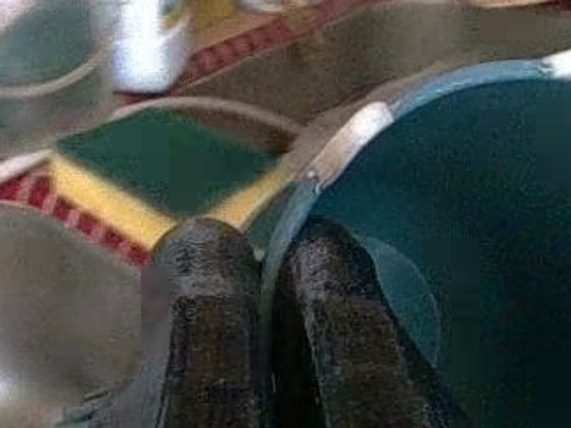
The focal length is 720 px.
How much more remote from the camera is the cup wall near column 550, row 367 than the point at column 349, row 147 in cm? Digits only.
4.6

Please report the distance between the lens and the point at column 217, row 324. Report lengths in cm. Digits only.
6.2

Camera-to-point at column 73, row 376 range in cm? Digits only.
39.1

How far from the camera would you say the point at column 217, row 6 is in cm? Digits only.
56.7

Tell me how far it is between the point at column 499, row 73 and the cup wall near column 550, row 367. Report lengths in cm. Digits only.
6.3

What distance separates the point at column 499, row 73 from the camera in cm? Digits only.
7.8

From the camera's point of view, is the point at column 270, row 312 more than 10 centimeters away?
no

